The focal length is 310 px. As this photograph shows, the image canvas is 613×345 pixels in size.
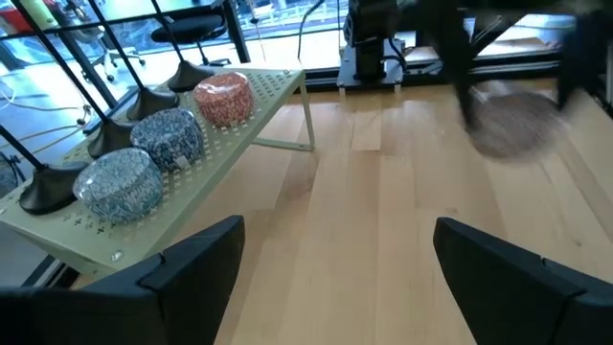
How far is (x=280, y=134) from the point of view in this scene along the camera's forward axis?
1.823 ft

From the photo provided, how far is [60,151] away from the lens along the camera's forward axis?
2326mm

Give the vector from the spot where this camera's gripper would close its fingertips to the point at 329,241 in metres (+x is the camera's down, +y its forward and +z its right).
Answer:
(0.061, 0.266, 0.015)

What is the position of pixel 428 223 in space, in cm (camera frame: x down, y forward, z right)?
(5.8, 37.0, 14.3)

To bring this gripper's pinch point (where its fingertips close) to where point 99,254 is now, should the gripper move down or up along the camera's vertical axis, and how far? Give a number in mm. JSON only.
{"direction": "down", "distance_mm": 43}

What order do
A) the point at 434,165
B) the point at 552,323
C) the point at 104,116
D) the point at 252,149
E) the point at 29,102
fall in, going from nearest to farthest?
the point at 552,323
the point at 104,116
the point at 434,165
the point at 252,149
the point at 29,102

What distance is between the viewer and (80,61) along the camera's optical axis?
94.93 inches

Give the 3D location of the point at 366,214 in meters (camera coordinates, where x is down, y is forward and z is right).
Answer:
(0.049, 0.397, 0.073)

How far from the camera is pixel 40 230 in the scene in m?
0.272

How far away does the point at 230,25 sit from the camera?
80.40 inches

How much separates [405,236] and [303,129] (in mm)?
273

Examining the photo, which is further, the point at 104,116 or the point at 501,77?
the point at 501,77

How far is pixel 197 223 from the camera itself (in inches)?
17.08

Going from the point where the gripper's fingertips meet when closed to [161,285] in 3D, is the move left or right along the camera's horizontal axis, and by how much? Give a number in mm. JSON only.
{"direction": "left", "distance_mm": 39}

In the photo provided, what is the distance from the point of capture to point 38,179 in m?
0.290

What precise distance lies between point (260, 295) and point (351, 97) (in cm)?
41.4

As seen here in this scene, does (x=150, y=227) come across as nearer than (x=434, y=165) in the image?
Yes

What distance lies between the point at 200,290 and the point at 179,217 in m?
0.198

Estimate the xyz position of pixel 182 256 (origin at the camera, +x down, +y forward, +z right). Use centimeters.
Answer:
(1.9, 7.3, -3.0)

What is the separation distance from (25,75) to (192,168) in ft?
16.025

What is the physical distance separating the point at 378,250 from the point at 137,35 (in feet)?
12.154

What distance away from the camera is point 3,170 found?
1.773 m

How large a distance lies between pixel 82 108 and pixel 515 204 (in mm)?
3431

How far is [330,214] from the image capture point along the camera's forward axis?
0.406 metres

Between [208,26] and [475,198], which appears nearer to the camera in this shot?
[475,198]

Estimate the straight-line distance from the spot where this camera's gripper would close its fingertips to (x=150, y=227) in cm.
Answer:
20.0

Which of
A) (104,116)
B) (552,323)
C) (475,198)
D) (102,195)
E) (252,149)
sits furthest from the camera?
(252,149)
